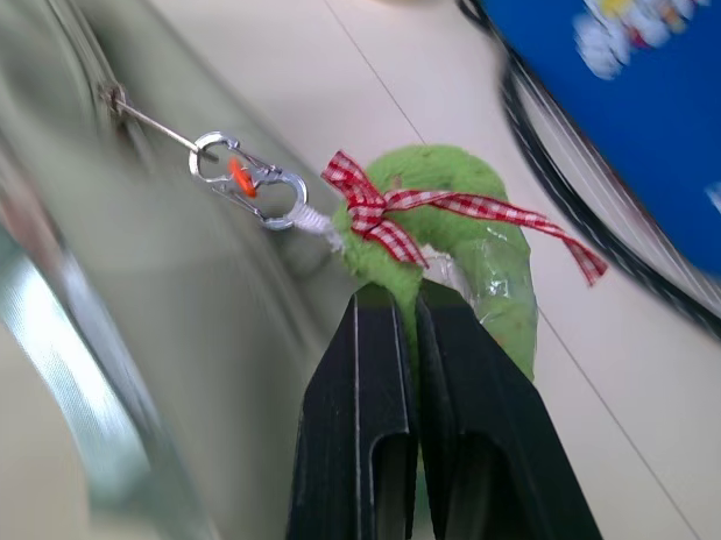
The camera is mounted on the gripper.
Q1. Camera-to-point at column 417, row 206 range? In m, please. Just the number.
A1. 0.106

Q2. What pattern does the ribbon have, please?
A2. Red and white gingham checks.

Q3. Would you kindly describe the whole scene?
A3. A dark two-fingered gripper is holding a fuzzy green soft item with a bow tied around it, which is attached to a metal clip. A blurry grey-green surface lies to the left, and a pale surface with thin dark lines is behind. A blue item and a dark cord are partly visible on the right.

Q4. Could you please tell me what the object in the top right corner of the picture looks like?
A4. It is a bright blue, flat-looking item with a white and yellow printed design, only partly in view.

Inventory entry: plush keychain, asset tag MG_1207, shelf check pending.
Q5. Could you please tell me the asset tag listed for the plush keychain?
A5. The asset tag listed for the plush keychain is MG_1207.

